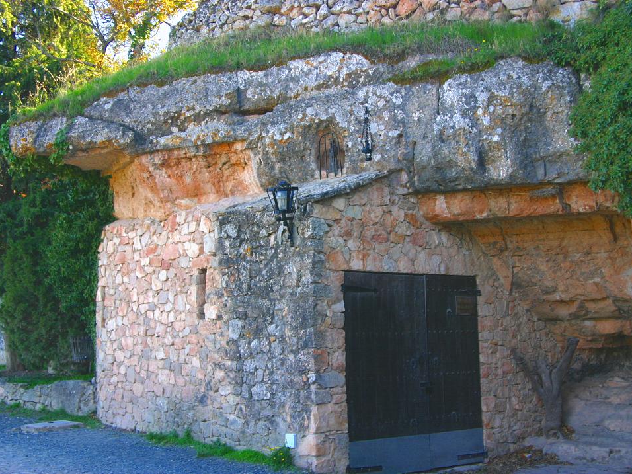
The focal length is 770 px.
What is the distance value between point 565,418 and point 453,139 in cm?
411

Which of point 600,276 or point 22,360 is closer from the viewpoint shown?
point 600,276

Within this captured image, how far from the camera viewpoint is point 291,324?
7.97 m

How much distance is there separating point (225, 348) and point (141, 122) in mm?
3241

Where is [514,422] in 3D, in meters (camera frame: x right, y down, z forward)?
(2.50, 2.34, 9.67)

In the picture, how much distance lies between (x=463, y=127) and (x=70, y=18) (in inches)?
410

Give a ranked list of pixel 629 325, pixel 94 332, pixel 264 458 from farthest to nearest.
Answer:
pixel 94 332 → pixel 629 325 → pixel 264 458

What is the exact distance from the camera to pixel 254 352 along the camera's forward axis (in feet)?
27.5

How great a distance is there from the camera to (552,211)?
854 cm

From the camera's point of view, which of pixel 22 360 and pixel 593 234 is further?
pixel 22 360

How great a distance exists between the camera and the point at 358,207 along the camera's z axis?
8.40m

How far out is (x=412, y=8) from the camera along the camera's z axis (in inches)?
417

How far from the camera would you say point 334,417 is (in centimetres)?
781

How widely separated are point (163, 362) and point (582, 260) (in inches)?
212

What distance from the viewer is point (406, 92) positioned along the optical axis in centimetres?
878

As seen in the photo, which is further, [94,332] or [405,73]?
[94,332]

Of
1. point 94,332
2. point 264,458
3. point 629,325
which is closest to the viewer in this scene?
point 264,458

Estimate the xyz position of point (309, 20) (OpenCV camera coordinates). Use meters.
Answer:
(-0.10, -3.12, 11.08)

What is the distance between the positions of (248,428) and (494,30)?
5.67 metres

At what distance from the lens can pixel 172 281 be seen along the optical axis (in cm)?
988

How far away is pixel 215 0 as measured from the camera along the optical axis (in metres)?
12.0

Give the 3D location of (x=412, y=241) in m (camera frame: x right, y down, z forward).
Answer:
(1.12, 0.05, 8.88)

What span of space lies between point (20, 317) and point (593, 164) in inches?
396
